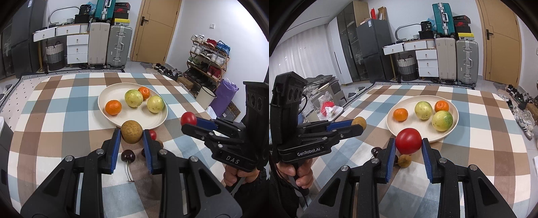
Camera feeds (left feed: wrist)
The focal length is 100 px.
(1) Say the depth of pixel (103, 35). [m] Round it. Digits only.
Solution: 1.4
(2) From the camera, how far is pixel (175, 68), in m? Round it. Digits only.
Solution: 2.4
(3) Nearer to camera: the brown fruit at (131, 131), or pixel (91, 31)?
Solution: brown fruit at (131, 131)
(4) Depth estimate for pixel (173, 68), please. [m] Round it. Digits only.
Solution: 2.4
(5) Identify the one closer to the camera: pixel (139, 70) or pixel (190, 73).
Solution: pixel (190, 73)
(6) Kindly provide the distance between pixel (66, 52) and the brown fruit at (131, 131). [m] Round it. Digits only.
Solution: 2.1
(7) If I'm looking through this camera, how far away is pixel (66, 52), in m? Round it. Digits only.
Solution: 1.5
